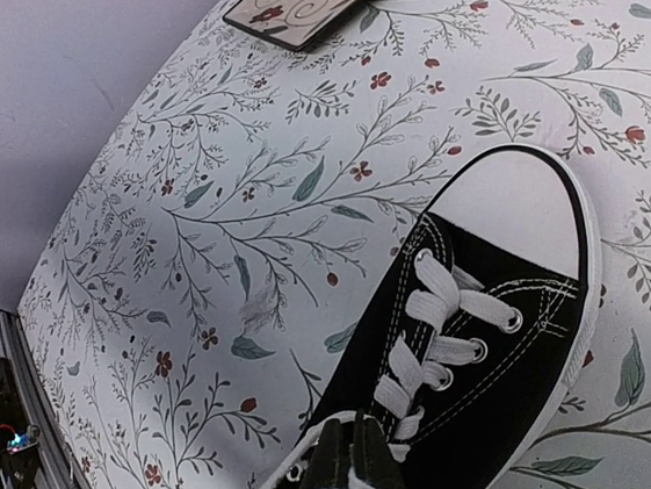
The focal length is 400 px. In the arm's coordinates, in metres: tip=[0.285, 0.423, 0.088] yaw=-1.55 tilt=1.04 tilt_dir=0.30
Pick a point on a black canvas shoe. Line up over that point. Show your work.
Black canvas shoe: pixel (463, 358)
Where the gripper would land: (413, 434)
Gap right in the image ≈ 0.024 m
Gap up in the image ≈ 0.025 m
Image right, in the arm's axes = (cos(yaw), sin(yaw)) = (cos(-1.55), sin(-1.55)) = (0.021, -1.000)
Image up, in the arm's axes = (-sin(yaw), cos(yaw)) = (1.000, 0.021)
Move = gap right × image right + gap up × image up = 0.024 × (0.021, -1.000) + 0.025 × (1.000, 0.021) = (0.026, -0.023) m
Target = tip + move = (0.285, 0.423) + (0.026, -0.023) = (0.311, 0.400) m
Distance to move = √(0.026² + (-0.023)²) = 0.035 m
Already lined up (within 0.02 m)? 0.035 ≥ 0.02, so no
